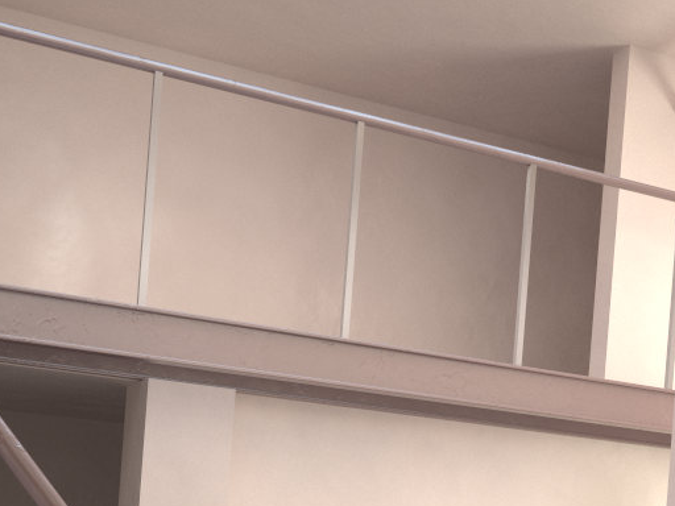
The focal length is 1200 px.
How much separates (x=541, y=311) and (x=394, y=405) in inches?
111

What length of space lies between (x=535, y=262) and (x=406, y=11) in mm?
2323

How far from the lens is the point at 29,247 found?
734 centimetres

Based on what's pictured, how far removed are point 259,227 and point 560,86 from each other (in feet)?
6.77

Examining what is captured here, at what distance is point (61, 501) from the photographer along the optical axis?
2.55 m

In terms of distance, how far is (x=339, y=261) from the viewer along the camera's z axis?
317 inches

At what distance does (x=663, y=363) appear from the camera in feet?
22.3

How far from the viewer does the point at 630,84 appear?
23.1ft

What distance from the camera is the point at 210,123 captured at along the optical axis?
790cm

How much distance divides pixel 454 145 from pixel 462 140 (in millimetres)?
43

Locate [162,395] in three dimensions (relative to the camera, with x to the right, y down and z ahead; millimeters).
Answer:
(-779, 632, 5416)

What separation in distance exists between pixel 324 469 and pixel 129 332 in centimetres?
140

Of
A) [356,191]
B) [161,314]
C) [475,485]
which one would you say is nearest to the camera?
[161,314]

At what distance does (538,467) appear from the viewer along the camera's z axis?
20.6 ft

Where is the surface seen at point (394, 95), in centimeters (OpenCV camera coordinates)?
(38, -98, 821)

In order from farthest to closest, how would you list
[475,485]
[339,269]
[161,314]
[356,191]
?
1. [339,269]
2. [475,485]
3. [356,191]
4. [161,314]

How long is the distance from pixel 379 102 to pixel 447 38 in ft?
3.75

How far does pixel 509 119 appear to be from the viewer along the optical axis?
8.38 meters

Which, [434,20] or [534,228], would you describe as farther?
[534,228]

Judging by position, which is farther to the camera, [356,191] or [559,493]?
[559,493]

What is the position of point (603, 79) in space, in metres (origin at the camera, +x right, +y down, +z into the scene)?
(1.61, -1.02, 7.58)

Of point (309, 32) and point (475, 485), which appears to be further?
point (309, 32)

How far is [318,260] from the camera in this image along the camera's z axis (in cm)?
801
